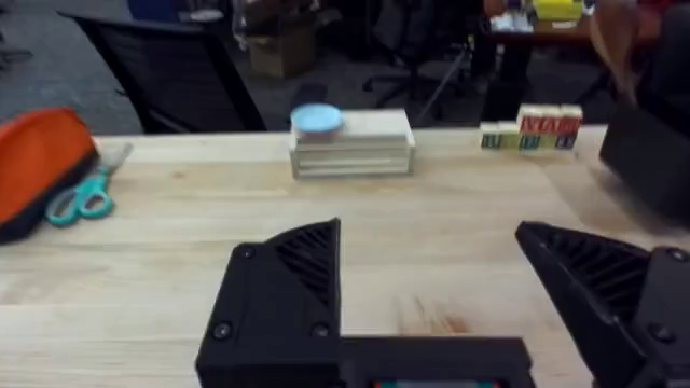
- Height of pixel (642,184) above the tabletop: 5 centimetres.
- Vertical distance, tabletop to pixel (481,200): 0 centimetres.
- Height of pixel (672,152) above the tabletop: 11 centimetres.
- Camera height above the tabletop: 35 centimetres.
